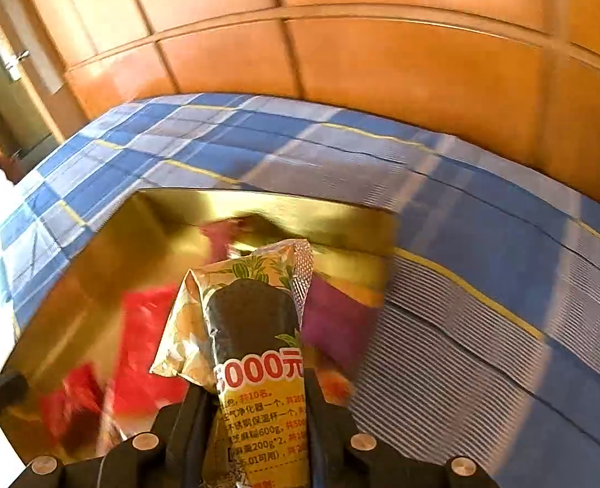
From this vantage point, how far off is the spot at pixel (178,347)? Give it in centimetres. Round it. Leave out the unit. 10
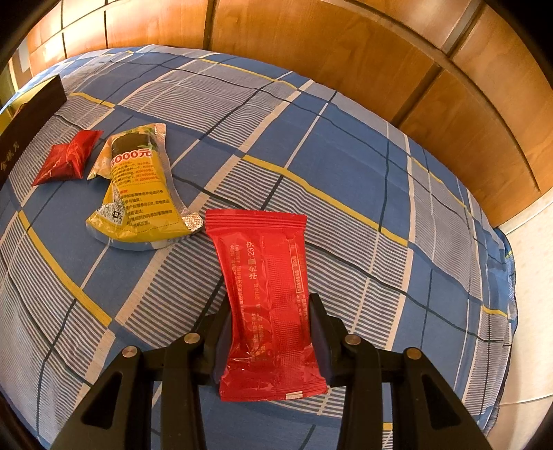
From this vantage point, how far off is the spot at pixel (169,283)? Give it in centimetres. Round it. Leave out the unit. 11
